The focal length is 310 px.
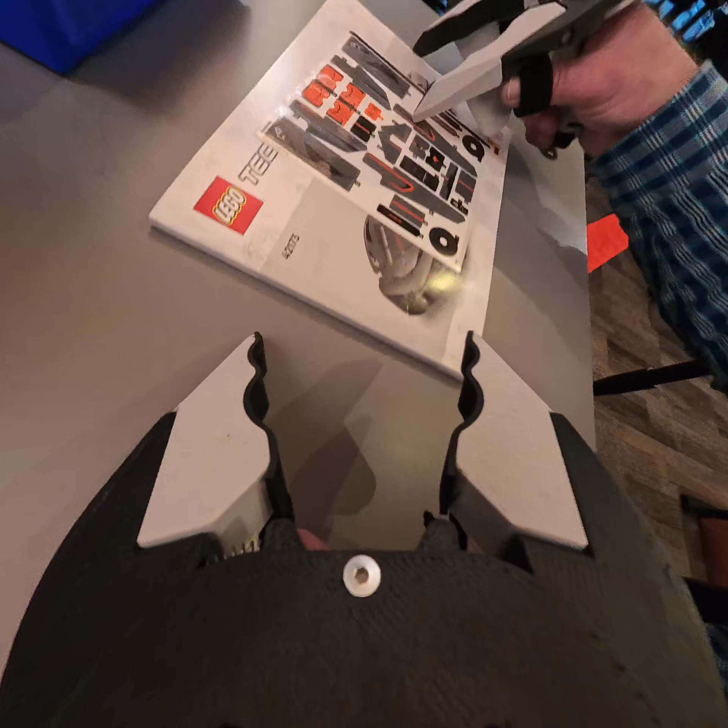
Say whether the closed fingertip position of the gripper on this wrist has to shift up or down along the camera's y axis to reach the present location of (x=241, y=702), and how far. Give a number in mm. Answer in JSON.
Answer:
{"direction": "down", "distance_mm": 57}

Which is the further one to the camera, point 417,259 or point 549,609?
point 417,259

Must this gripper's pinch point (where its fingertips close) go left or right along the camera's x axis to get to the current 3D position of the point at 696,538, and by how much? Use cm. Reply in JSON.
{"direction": "right", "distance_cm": 152.2}

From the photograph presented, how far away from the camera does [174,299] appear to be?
14.1 centimetres

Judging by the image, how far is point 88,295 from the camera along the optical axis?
12.7cm

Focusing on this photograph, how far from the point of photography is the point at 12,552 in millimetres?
99

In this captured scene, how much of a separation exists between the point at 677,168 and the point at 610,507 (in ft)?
1.014

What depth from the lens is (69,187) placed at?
0.136m

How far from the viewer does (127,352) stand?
0.417 ft

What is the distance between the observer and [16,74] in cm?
14.1

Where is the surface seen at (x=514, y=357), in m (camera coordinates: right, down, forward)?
(0.109, -0.005, 0.221)

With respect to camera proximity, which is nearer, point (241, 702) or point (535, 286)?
point (241, 702)

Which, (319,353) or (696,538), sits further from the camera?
(696,538)

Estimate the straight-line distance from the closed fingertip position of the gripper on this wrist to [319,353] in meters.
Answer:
0.027

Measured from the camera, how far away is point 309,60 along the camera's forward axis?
0.221 meters

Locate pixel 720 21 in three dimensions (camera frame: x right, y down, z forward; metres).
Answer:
(3.410, -3.272, 2.920)

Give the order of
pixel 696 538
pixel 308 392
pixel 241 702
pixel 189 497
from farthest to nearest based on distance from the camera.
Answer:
pixel 696 538 > pixel 308 392 > pixel 189 497 > pixel 241 702

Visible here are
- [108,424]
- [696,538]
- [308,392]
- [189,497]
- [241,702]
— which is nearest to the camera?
[241,702]

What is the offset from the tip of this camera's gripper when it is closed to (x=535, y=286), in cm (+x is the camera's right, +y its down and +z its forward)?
(14.3, -4.9, 10.4)

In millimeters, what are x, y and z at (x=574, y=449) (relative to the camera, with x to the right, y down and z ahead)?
(52, 21, 76)

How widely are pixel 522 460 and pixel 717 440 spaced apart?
102.64 inches

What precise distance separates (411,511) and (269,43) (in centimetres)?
31.6

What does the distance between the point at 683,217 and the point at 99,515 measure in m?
0.391

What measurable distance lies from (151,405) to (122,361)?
0.022 m

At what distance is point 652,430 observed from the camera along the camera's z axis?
1.513m

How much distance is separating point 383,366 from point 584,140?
0.285 m

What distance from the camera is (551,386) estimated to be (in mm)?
228
